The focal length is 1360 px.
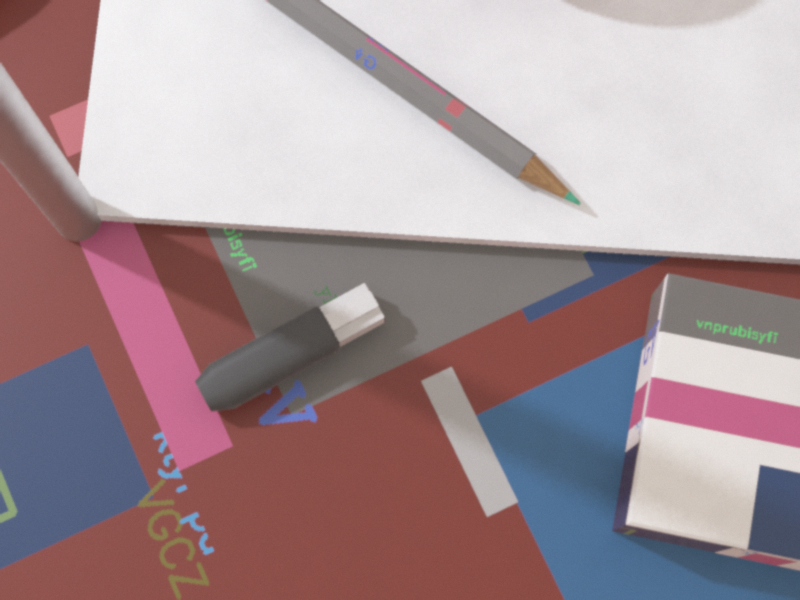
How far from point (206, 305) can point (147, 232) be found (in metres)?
0.029

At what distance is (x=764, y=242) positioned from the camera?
15.59 inches

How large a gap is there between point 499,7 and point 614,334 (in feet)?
0.345

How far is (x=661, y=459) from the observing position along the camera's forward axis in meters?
0.361

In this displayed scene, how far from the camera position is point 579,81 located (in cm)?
40.7

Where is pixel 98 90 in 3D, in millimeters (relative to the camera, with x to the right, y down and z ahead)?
(-90, -62, 406)

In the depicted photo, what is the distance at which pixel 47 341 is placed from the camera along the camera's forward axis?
15.53 inches

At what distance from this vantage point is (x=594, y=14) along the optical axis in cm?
41.3

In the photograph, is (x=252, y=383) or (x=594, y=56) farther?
(x=594, y=56)

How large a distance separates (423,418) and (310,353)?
3.8 cm

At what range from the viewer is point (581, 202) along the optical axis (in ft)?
1.307

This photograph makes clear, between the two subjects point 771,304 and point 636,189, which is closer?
point 771,304

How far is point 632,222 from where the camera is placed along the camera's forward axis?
0.397 m

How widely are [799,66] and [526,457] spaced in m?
0.144

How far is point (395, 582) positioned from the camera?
1.243ft

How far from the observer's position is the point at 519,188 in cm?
39.9

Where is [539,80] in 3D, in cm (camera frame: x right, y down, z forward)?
(4.2, -6.6, 40.7)

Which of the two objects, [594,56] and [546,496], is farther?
[594,56]

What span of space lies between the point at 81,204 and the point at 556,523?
0.160 metres

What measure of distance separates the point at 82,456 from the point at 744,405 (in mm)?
184

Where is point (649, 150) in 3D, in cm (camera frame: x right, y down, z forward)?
(7.4, -4.4, 40.2)
